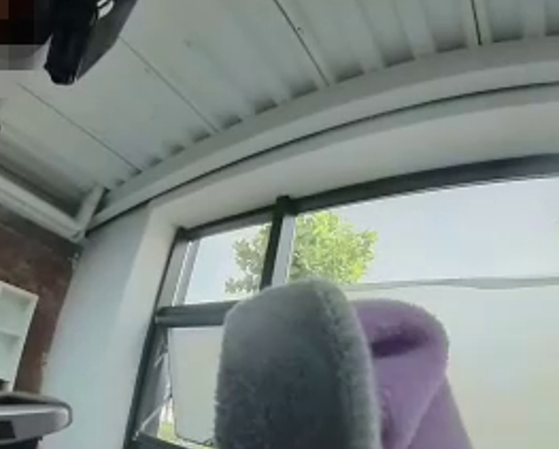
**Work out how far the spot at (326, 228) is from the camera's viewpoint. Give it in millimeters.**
Roughly 1866 millimeters

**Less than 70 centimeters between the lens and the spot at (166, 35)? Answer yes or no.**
No

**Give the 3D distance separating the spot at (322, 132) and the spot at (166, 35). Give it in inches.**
Roughly 36.7 inches

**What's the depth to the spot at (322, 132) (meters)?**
Roughly 1.720 meters

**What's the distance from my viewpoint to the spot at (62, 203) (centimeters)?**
Roughly 295.1 centimeters

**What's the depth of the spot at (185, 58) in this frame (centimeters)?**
Roughly 169.6 centimeters

